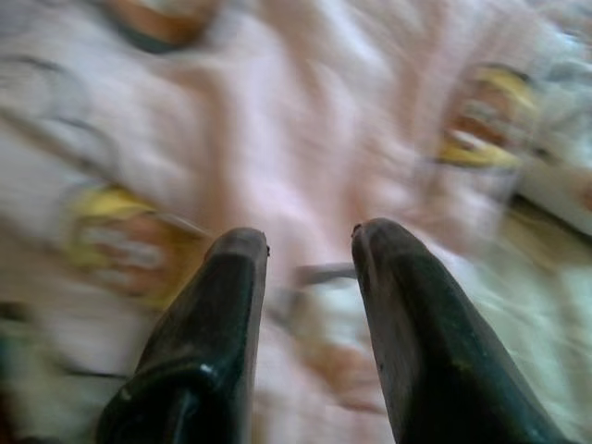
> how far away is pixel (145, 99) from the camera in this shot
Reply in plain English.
It's roughly 0.199 m from the lens.
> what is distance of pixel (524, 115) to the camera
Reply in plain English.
0.243 m, roughly.
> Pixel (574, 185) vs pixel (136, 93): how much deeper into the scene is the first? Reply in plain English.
It's 0.043 m deeper.
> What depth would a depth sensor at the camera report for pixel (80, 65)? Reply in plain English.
0.188 m, roughly.
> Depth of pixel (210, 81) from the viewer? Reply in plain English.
0.209 m.
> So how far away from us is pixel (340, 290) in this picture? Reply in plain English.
About 0.200 m.
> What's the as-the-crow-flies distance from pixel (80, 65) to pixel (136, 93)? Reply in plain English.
About 0.029 m.
